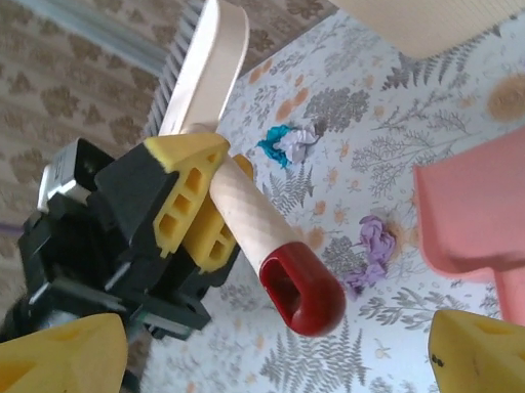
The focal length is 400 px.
Input: Which way across the photo must the handle be dragged so that it reaches the pink dustpan? Answer right or left.
Output: Right.
Input: To reach the handle, which vertical direction in the picture must the pink dustpan travel?
Output: Down.
Input: Is the 5 cm finger gap wide enough to fit the handle? Write 1 for yes and 0 for no.
Output: 1
